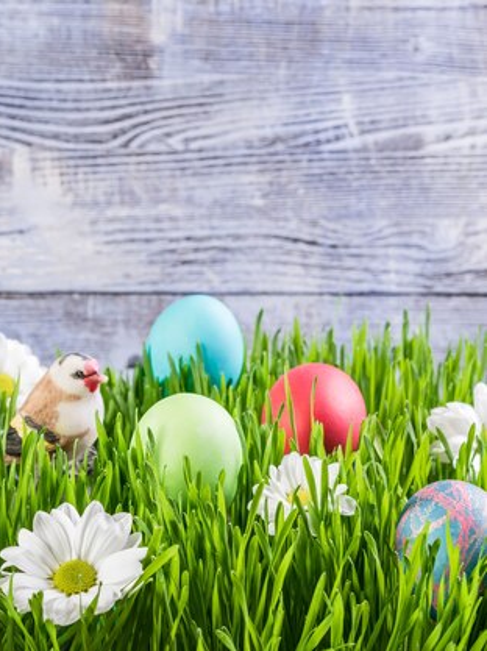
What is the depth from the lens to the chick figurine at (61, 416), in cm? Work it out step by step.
Edges: (76, 353), (76, 465)
Physical size across the line of sight ≈ 4.9 cm
Size in pixels = 465 - 353 = 112 px
Focal length ≈ 2380 px
Distance from the camera = focal length × physical size / size in pixels = 2380 × 4.9 / 112 = 104.1 cm
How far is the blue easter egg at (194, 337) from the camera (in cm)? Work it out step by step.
Edges: (144, 343), (244, 343)
Physical size across the line of sight ≈ 4.8 cm
Size in pixels = 244 - 144 = 100 px
Distance from the camera = focal length × physical size / size in pixels = 2380 × 4.8 / 100 = 114.2 cm
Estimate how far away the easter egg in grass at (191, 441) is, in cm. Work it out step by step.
Edges: (177, 393), (177, 498)
Physical size across the line of sight ≈ 4.4 cm
Size in pixels = 498 - 393 = 105 px
Distance from the camera = focal length × physical size / size in pixels = 2380 × 4.4 / 105 = 99.7 cm
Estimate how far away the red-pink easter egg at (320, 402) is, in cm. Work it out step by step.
Edges: (262, 408), (366, 408)
Physical size across the line of sight ≈ 4.8 cm
Size in pixels = 366 - 262 = 104 px
Distance from the camera = focal length × physical size / size in pixels = 2380 × 4.8 / 104 = 109.8 cm
